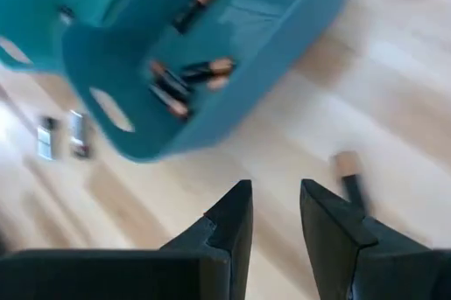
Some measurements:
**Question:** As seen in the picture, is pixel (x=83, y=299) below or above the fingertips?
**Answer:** Below.

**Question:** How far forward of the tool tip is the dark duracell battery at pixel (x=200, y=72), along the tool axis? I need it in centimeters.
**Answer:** 15.3

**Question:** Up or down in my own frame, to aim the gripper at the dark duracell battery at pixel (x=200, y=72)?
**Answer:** up

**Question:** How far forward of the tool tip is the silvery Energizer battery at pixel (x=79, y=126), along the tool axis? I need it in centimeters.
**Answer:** 19.4

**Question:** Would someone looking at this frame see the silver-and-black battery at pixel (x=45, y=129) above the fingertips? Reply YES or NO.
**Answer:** YES.

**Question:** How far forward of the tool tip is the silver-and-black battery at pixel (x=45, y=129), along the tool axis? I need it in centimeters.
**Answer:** 21.2

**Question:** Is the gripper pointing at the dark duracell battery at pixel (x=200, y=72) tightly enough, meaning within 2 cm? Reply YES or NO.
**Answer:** NO.

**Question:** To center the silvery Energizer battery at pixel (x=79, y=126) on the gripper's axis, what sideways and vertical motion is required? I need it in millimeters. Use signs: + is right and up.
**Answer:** (-188, -32)

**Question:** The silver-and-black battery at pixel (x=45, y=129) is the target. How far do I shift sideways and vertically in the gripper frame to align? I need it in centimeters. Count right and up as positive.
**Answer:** (-23.8, -4.0)

